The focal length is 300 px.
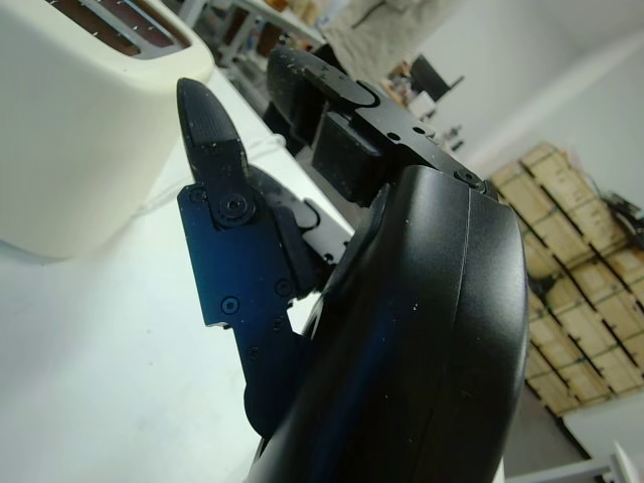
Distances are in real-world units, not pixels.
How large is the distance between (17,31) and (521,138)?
134.32 inches

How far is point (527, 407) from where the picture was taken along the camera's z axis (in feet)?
8.758

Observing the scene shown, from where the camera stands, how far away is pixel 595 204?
2299 mm

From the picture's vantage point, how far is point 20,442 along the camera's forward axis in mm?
158

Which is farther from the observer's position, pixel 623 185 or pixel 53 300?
pixel 623 185

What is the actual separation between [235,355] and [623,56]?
11.695ft

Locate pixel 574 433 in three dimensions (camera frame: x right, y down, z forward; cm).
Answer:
(246.1, 184.7, 277.5)

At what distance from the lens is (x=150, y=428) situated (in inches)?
8.05

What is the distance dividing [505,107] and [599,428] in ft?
10.377

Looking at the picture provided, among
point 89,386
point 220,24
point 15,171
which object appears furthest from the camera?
point 220,24

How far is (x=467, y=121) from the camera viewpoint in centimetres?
320.8

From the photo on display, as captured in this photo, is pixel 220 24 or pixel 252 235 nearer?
pixel 252 235

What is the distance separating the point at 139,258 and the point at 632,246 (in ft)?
10.683

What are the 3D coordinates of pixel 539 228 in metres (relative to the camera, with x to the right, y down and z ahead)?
(1.889, -0.071, 2.518)

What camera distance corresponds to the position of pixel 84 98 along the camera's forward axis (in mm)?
139

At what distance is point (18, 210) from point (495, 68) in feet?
12.533

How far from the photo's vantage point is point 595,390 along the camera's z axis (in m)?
2.569

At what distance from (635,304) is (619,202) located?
2.561 feet

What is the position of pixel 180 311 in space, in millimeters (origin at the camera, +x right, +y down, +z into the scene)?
(-118, 66, 271)

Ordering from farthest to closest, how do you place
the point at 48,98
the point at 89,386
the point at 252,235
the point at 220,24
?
the point at 220,24 > the point at 89,386 > the point at 48,98 > the point at 252,235

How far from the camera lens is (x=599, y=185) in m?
2.284

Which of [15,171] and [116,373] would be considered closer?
[15,171]

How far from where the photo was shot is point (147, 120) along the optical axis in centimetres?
16.4
